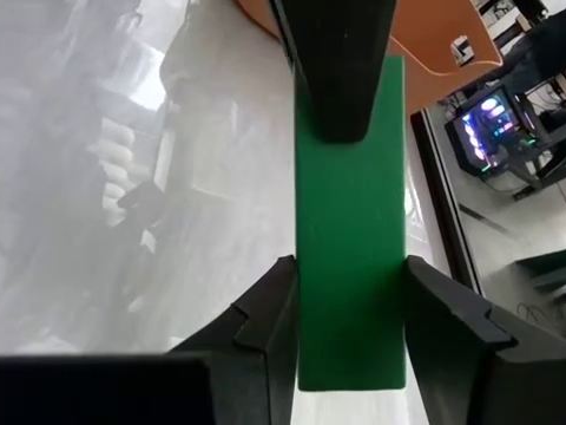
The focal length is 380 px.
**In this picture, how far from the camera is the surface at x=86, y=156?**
About 198 millimetres.

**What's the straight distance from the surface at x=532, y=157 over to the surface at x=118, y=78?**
About 3314 millimetres.

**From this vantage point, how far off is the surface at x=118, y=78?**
About 235 millimetres.

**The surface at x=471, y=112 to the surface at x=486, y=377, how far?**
About 3463 millimetres.

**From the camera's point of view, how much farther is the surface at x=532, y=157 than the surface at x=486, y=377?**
About 2788 millimetres.

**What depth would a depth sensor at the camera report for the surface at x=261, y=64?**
About 338 millimetres.

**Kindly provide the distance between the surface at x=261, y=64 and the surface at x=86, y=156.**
About 190 millimetres.

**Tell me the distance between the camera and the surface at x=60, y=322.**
About 156 millimetres.

